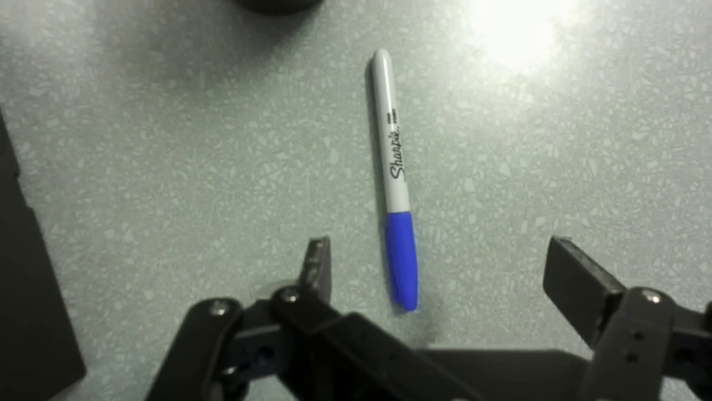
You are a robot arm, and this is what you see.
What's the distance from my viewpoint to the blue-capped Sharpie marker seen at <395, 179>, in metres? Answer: It's about 0.216 metres away.
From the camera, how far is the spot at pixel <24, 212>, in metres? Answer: Estimated at 0.204 metres.
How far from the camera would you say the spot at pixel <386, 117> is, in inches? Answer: The spot at pixel <386, 117> sits about 8.5 inches away.
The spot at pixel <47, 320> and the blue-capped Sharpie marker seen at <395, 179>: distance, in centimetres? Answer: My estimate is 18.4 centimetres.
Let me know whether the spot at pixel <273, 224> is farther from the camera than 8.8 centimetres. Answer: Yep.
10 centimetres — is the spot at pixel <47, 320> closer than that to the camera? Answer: Nope.
